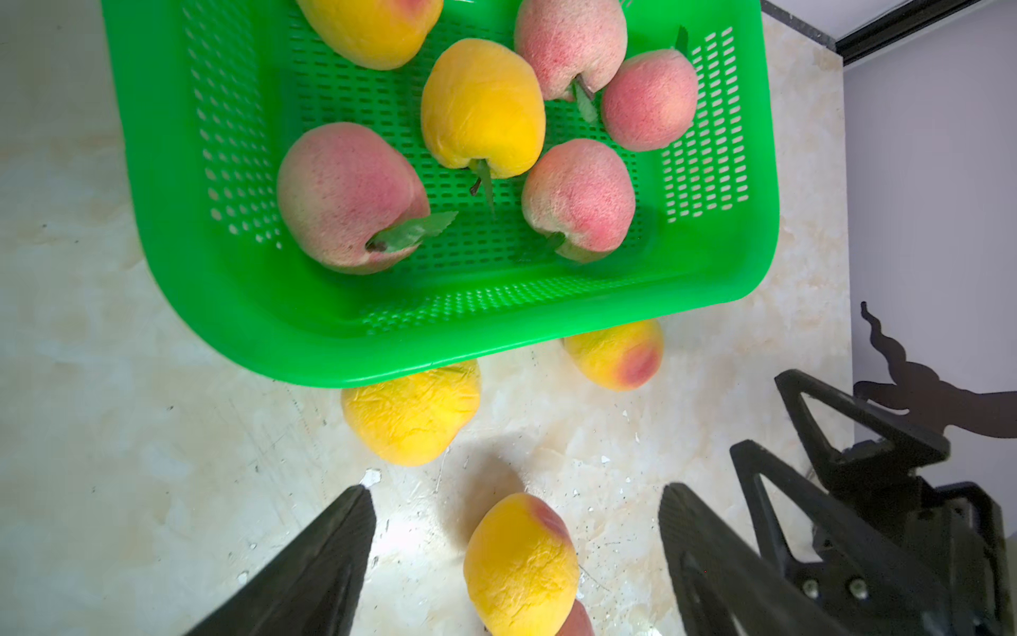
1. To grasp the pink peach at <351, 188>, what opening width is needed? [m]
0.065
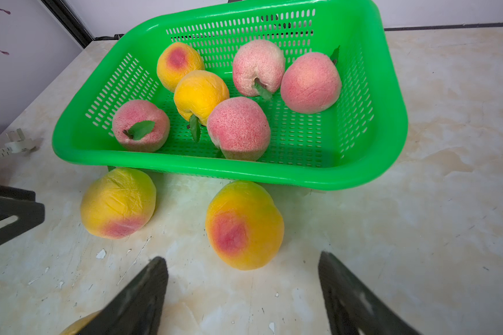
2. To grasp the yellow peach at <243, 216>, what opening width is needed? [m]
0.067
